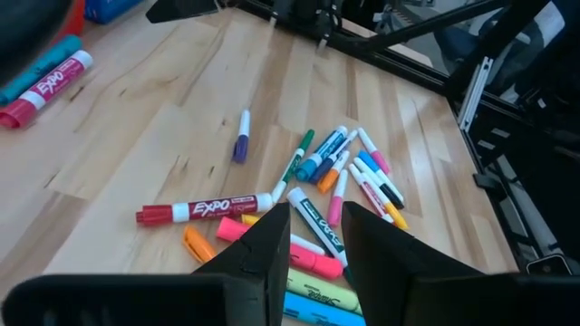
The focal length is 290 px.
quick check: the red marker at (158, 214) left or right of the tool tip
Answer: Hmm, left.
how far left or right do the fingers have to go to be in line with the green marker at (288, 172)
[inches]
Answer: For the green marker at (288, 172): 0.6 in to the left.
Does the hand's line of travel pass the blue marker at (335, 139) at a distance of 1 in or less?
Answer: No.
how much further forward from fingertips to the purple marker at (240, 148)
[inches]
Answer: I'd say 8.8 in.
